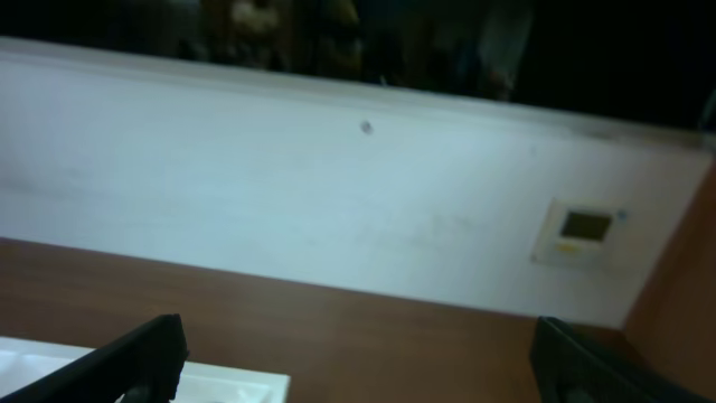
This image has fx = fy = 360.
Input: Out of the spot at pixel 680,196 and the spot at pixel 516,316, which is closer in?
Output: spot at pixel 680,196
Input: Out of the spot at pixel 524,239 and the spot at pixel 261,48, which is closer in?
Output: spot at pixel 261,48
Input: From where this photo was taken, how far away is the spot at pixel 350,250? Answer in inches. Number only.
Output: 27.7
